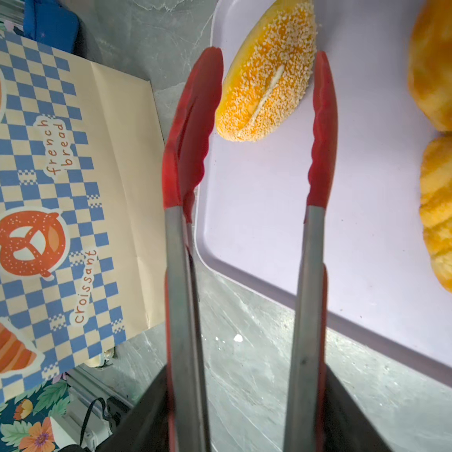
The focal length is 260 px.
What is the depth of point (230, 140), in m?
0.240
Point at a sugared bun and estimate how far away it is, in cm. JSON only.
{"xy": [269, 72], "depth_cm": 18.3}
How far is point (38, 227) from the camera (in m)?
0.222
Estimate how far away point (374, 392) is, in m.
0.230
